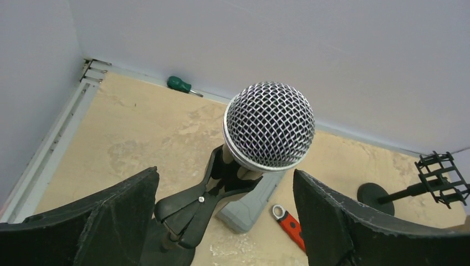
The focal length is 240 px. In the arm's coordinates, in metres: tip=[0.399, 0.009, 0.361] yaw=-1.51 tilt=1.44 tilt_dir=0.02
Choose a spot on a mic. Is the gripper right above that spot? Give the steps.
Mic: pixel (270, 124)
Spot straight below the gripper: (225, 174)
Gap right in the picture ≈ 0.010 m
Gap up in the picture ≈ 0.008 m
Picture right, in the arm's axes = (cos(yaw), sin(yaw)) = (cos(-1.51), sin(-1.51)) = (0.061, -0.998)
Picture up, in the arm's axes = (-sin(yaw), cos(yaw)) = (0.998, 0.061)
Move = gap right × picture right + gap up × picture up = 0.010 × (0.061, -0.998) + 0.008 × (0.998, 0.061) = (0.009, -0.009) m
Target = tip + move = (0.399, 0.009) + (0.009, -0.009) = (0.408, 0.000) m
Length of the move = √(0.009² + (-0.009)²) = 0.013 m
Lined up (within 0.02 m)? 0.013 < 0.02, so yes
